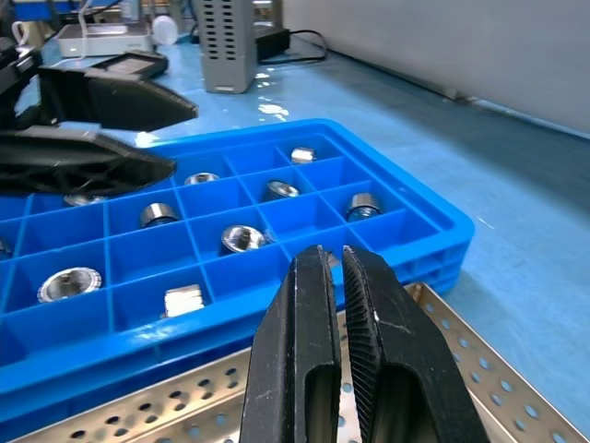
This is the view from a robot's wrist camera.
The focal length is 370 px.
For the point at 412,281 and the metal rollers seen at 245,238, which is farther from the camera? the metal rollers seen at 245,238
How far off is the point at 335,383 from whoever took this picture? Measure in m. 0.061 m
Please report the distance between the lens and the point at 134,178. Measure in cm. 13.9 cm
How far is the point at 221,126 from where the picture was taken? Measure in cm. 52.4 cm
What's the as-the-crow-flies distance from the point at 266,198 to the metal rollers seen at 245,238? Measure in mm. 67 mm
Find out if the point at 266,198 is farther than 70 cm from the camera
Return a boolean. false
